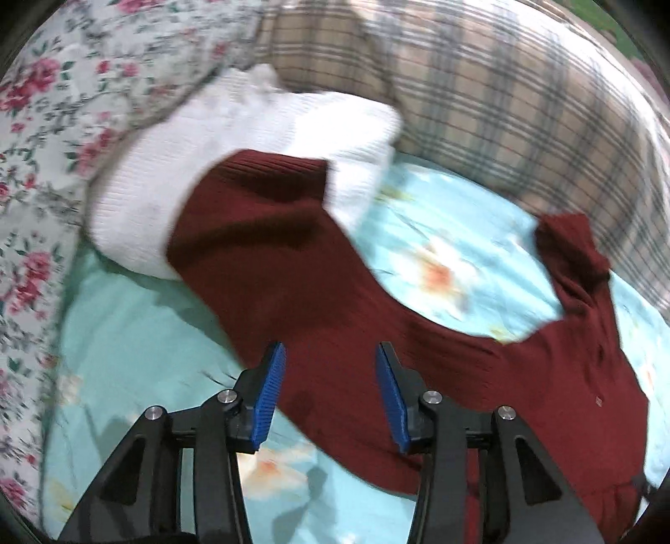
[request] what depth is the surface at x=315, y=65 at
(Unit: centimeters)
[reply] Seen from the camera, the surface at x=315, y=65 lies at a depth of 32.5 centimeters.
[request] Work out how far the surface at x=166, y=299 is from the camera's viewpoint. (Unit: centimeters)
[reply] The surface at x=166, y=299 sits 22.3 centimeters from the camera.
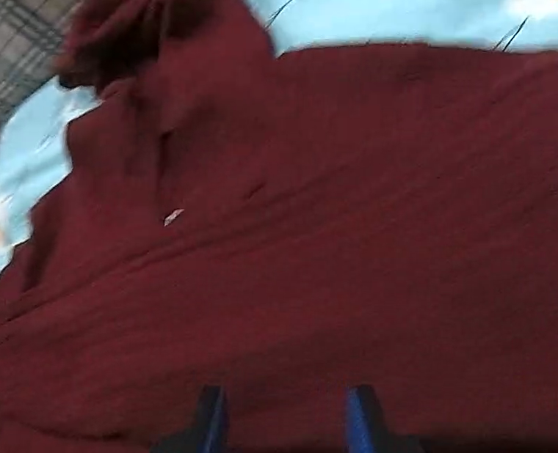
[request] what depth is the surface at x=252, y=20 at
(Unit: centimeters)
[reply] Seen from the camera, the surface at x=252, y=20 lies at a depth of 31.4 centimeters.
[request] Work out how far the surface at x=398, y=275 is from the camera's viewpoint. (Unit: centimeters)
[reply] The surface at x=398, y=275 sits 16.6 centimeters from the camera.
